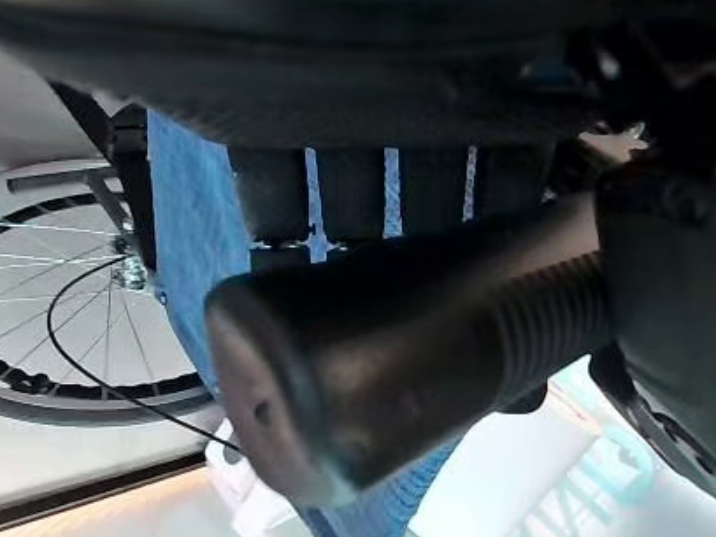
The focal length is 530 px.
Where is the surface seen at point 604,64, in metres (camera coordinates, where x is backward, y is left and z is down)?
(-0.061, -0.028, -0.023)

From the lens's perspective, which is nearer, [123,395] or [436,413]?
[436,413]

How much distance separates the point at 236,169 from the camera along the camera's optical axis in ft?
0.36

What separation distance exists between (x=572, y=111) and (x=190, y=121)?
5.2 centimetres

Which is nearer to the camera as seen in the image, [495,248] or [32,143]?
[495,248]

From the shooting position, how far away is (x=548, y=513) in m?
1.43

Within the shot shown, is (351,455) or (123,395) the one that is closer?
(351,455)

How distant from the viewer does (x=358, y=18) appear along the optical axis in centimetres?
5.5

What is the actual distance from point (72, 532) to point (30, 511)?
103 millimetres

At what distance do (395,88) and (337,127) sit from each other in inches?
0.57

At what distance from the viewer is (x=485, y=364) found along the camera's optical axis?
82mm

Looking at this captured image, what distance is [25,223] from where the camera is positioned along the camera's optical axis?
0.83m

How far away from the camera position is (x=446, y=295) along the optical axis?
0.09m

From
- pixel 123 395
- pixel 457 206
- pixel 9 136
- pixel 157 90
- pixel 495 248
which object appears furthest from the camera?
pixel 9 136

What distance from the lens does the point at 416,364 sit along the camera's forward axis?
7.6 centimetres

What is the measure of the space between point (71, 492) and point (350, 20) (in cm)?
152.0

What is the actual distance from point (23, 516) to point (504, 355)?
57.54 inches

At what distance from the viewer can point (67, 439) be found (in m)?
1.18

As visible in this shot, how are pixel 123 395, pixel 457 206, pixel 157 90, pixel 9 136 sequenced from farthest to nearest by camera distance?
pixel 9 136
pixel 123 395
pixel 457 206
pixel 157 90

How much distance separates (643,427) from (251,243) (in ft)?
0.31

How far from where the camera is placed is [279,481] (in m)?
0.08

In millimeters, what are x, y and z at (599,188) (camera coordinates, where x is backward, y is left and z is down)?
(-77, -36, -12)

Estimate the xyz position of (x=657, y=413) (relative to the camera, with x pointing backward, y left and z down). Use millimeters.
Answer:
(-82, -50, 24)
